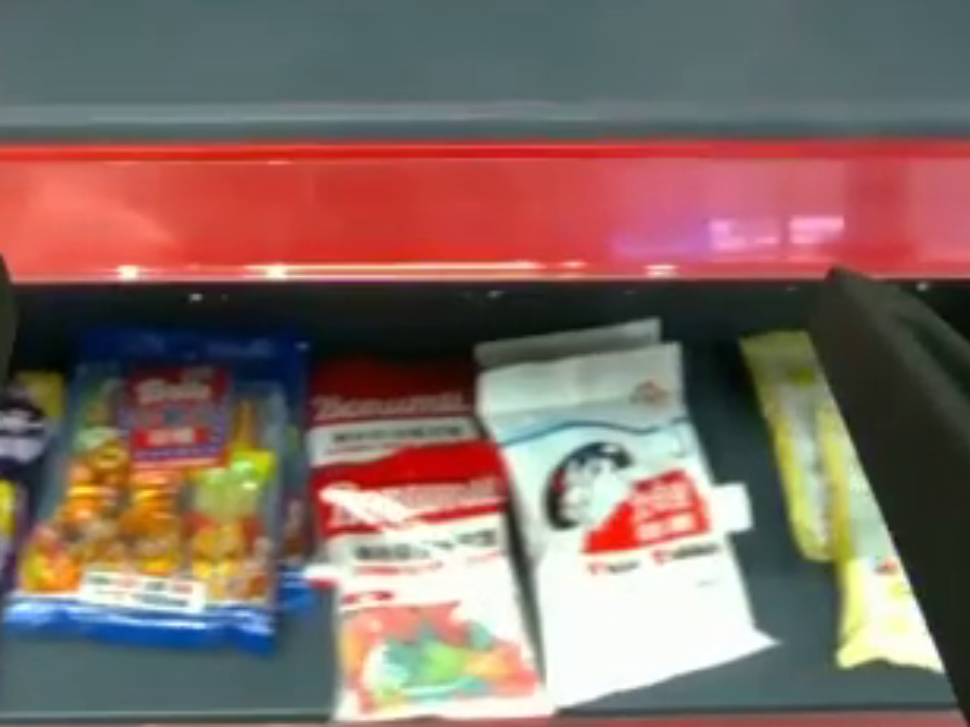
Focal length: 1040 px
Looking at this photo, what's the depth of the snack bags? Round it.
around 64 centimeters

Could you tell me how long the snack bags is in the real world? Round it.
around 16 centimeters

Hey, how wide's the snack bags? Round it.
around 11 centimeters

